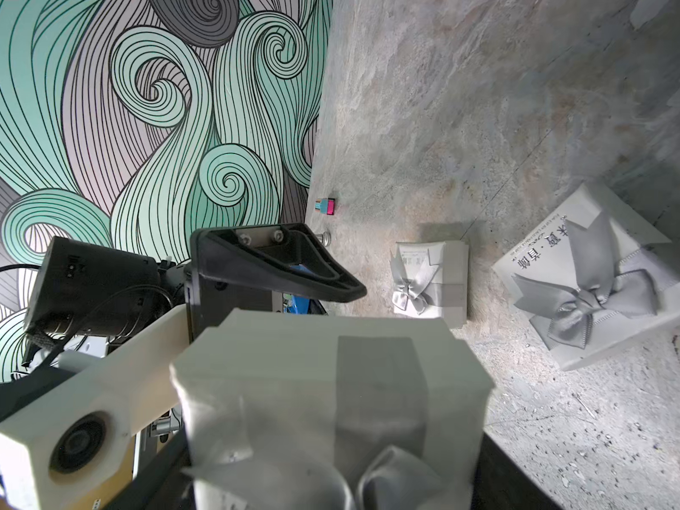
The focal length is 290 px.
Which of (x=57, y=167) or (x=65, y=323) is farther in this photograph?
(x=57, y=167)

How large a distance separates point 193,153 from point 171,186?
0.087 meters

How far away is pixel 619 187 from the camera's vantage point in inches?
7.26

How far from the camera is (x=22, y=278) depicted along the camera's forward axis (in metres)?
0.566

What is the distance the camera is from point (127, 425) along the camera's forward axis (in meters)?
0.126

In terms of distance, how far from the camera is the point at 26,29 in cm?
45.6

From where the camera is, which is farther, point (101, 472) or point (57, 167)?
point (57, 167)

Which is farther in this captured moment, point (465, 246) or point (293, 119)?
point (293, 119)

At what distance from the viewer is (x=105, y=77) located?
0.522m

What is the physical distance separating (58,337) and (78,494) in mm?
116

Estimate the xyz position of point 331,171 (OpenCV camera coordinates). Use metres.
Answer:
(-0.018, -0.155, 0.570)

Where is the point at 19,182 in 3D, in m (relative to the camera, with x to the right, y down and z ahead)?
(-0.620, -0.130, 0.519)

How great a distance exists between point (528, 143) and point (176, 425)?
0.813 meters

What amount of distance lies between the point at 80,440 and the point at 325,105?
2.069 ft

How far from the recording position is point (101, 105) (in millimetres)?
534

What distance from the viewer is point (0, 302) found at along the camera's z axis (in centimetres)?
56.5

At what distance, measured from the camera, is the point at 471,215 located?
0.278 meters
